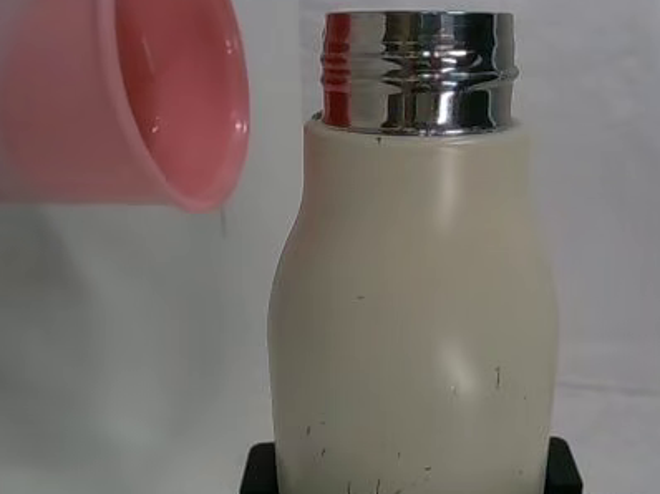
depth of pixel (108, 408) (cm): 25.4
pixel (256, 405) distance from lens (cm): 39.5
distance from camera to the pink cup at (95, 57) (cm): 12.1
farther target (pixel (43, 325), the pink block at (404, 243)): can't see any pink block
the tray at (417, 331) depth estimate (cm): no tray in view
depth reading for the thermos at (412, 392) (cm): 12.4
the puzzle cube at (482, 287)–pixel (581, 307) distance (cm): not in frame
